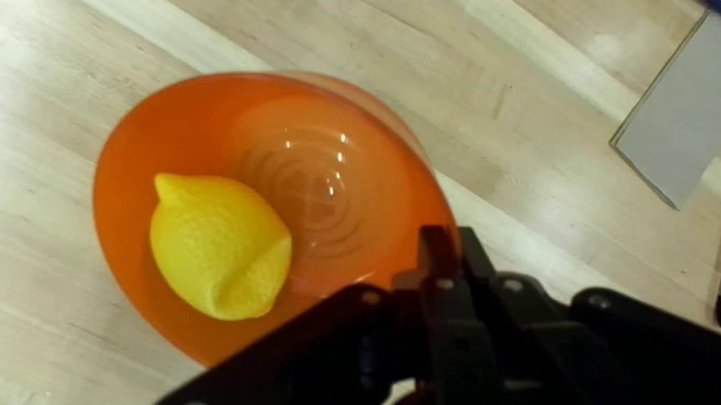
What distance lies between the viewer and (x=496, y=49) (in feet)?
1.199

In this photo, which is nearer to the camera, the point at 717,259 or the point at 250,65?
the point at 250,65

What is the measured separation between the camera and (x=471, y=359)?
92 mm

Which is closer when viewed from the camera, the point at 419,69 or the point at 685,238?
the point at 419,69

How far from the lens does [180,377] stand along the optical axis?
31.7 centimetres

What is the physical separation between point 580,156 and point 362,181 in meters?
0.256

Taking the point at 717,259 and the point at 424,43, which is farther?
the point at 717,259

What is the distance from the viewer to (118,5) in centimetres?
30.3

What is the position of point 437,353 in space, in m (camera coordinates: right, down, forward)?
(0.014, 0.027, 0.093)

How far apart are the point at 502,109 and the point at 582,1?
0.338 ft

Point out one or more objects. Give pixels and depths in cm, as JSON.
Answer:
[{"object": "yellow lemon", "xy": [221, 248], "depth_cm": 17.4}, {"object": "orange bowl", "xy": [322, 213], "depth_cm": 20.1}]

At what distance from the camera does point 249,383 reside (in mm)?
90

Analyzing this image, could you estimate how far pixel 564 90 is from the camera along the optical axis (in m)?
0.382

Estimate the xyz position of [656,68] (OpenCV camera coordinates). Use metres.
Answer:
(0.230, -0.105, 0.403)

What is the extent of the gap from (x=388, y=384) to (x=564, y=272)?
1.011ft

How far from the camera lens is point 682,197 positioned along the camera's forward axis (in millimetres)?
411

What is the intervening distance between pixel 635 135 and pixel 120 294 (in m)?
0.381

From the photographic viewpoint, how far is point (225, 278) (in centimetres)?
17.5
